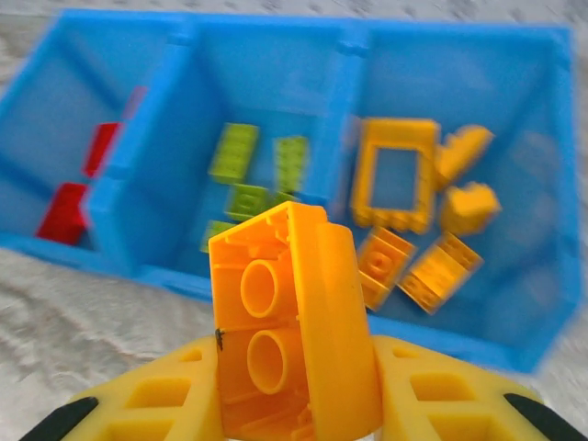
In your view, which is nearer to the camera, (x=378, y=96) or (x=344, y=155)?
(x=344, y=155)

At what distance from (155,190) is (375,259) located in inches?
7.37

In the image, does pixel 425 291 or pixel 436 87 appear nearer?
pixel 425 291

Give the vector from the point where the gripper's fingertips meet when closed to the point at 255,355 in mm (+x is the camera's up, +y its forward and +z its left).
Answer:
(5, -11, 10)

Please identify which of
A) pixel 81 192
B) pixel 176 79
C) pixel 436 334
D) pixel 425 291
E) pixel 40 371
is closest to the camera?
pixel 436 334

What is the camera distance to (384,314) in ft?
0.969

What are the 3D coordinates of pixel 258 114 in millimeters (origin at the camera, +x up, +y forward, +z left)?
(118, 396, 40)

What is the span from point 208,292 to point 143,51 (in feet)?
0.840

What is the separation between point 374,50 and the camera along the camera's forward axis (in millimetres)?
292

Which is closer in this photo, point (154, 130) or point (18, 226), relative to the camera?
point (154, 130)

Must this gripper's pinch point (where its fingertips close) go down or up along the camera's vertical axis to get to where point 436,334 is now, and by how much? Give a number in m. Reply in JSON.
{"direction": "down", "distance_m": 0.041}

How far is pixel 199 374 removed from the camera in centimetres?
7.2

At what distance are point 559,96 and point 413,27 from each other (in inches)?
4.51

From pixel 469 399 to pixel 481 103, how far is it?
0.312 m

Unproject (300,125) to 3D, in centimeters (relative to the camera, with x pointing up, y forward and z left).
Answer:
(10.3, 38.7, -0.6)

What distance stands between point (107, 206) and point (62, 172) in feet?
0.582

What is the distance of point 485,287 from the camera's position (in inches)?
11.39

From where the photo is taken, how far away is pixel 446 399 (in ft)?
0.229

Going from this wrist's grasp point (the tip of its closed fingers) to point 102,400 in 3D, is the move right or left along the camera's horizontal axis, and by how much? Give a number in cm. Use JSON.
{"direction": "left", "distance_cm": 3.5}

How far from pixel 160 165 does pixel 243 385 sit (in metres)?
0.254

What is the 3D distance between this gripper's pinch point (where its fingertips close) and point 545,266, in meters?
0.185

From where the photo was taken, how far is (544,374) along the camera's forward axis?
0.267 m

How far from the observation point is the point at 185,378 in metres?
0.071

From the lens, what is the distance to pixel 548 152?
0.229 meters

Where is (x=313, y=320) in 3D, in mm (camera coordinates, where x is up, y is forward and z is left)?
(-20, 72, -4)

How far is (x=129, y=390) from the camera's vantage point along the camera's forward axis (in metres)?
0.066

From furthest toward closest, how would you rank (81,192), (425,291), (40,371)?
(81,192) → (40,371) → (425,291)
